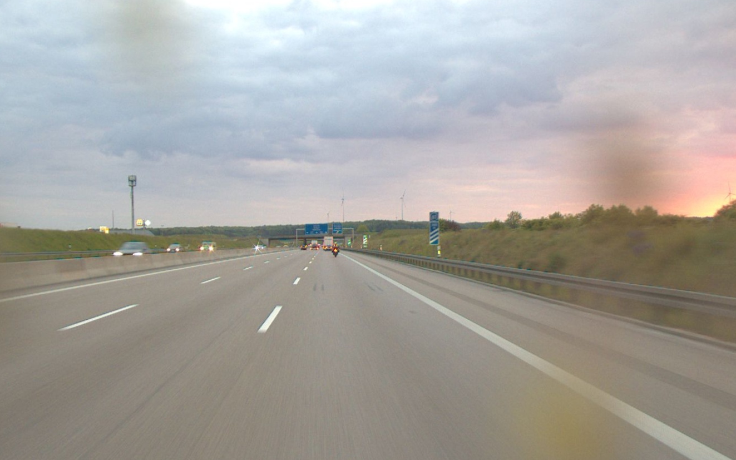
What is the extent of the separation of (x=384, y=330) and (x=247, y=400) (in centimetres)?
715

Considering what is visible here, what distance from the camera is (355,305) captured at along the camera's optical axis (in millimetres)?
21435

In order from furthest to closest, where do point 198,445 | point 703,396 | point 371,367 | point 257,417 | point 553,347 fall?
point 553,347 → point 371,367 → point 703,396 → point 257,417 → point 198,445

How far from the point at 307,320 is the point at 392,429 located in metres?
10.3

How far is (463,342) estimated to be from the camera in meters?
13.6

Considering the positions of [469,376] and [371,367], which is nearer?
[469,376]

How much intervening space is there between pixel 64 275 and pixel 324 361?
23.3 metres

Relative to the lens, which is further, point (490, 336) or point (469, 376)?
point (490, 336)

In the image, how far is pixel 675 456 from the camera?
647 cm

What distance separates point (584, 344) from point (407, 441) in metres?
7.32

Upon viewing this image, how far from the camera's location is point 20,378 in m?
9.83

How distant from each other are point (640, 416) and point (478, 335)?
6790 mm

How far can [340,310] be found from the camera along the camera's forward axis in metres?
20.0

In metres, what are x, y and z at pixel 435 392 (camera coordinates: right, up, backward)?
(0.68, -1.56, -9.02)

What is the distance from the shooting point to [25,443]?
6.61m

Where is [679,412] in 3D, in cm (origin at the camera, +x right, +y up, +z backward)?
(281, -158, -822)

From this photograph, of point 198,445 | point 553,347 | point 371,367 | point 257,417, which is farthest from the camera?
point 553,347

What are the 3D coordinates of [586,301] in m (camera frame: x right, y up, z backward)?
(5.39, -1.68, -22.43)

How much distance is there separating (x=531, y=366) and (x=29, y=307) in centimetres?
1334

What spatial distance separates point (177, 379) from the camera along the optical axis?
9.73 metres

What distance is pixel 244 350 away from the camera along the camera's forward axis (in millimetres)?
12377

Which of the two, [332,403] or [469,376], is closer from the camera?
[332,403]

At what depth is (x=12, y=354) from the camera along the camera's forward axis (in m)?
11.8
